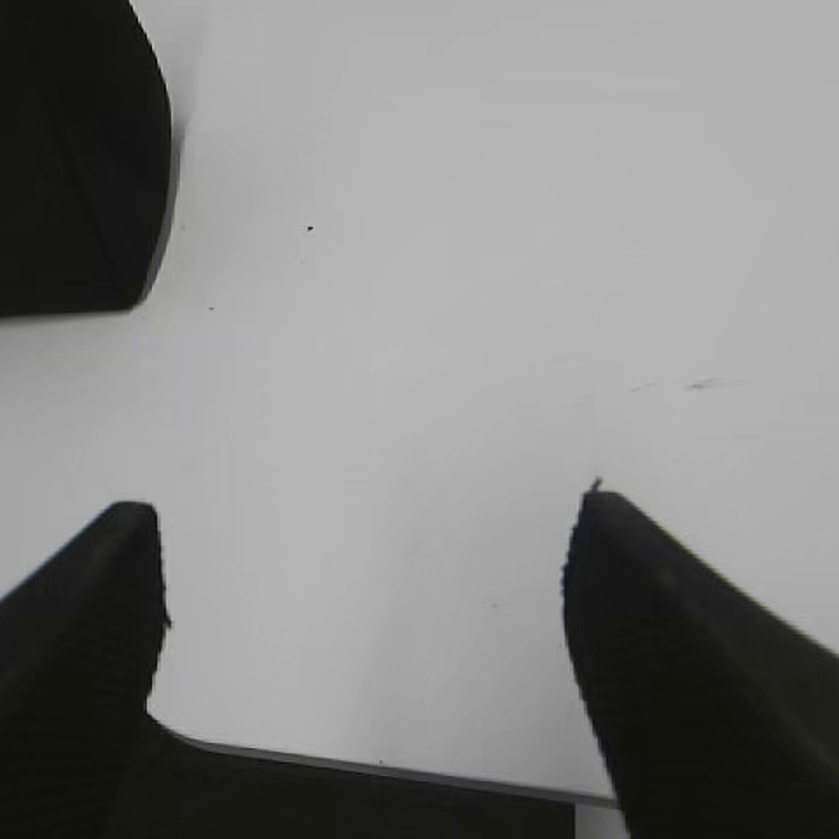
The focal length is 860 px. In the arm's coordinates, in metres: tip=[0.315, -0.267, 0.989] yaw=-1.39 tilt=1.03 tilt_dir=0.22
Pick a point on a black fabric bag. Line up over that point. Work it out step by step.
Black fabric bag: pixel (14, 135)
Going straight down, the gripper lands at: (397, 810)
Error right in the picture ≈ -0.142 m
Error up in the picture ≈ 0.231 m
Picture right, in the arm's axes = (cos(yaw), sin(yaw)) = (cos(-1.39), sin(-1.39)) = (0.180, -0.984)
Picture up, in the arm's axes = (-sin(yaw), cos(yaw)) = (0.984, 0.180)
Move = error right × picture right + error up × picture up = -0.142 × (0.180, -0.984) + 0.231 × (0.984, 0.180) = (0.202, 0.181) m
Goal = tip + move = (0.315, -0.267) + (0.202, 0.181) = (0.517, -0.086) m
Distance to move = √(0.202² + 0.181²) = 0.271 m
Already lined up (within 0.02 m)? 0.271 ≥ 0.02, so no
